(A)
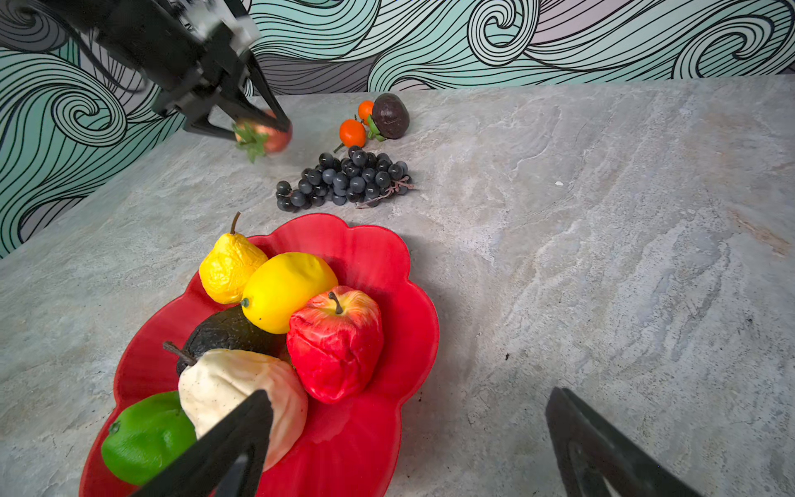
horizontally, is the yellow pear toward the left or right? Left.
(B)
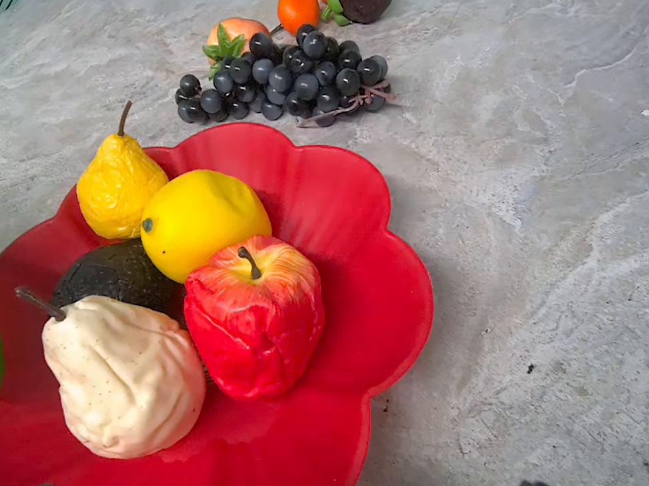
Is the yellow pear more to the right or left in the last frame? Left.
